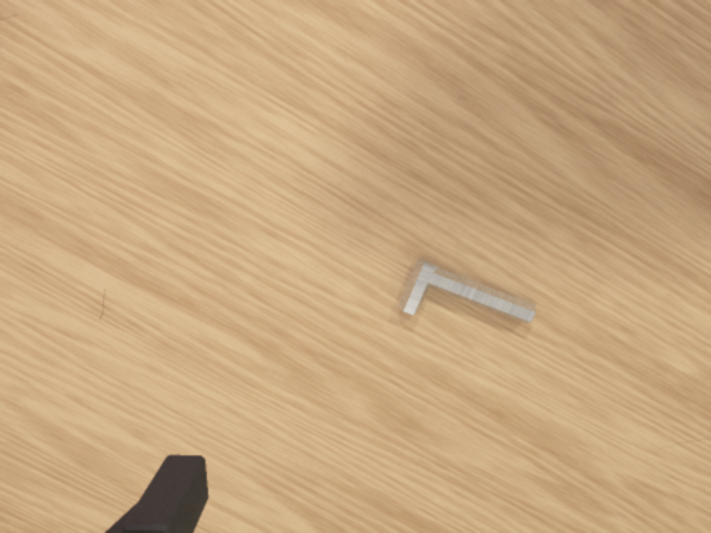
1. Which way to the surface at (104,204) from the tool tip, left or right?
Left.
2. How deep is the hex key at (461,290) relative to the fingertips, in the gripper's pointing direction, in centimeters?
10.3 centimeters.
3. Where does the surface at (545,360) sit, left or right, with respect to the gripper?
Right.
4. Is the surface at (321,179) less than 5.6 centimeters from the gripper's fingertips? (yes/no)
No.
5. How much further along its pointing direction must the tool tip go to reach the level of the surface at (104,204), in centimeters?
11.0 centimeters.
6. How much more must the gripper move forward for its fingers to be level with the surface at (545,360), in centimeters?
11.0 centimeters.
